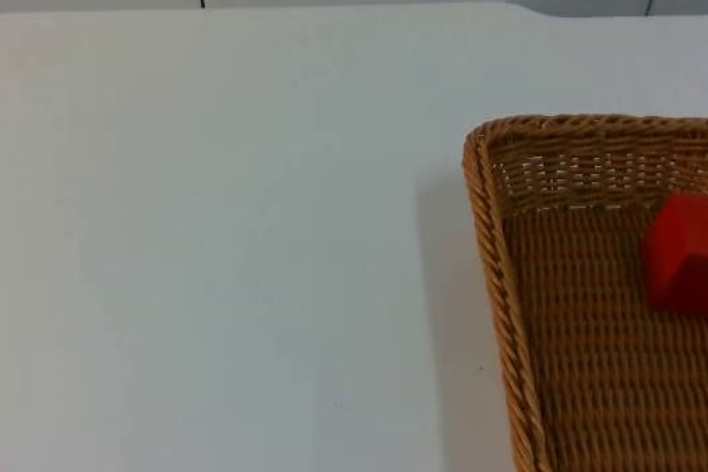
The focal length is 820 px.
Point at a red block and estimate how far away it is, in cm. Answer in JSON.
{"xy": [693, 244], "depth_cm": 45.4}
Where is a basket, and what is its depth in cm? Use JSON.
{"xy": [625, 391], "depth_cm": 45.4}
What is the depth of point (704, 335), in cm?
48.0
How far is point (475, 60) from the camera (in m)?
0.680
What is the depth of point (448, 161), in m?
0.599
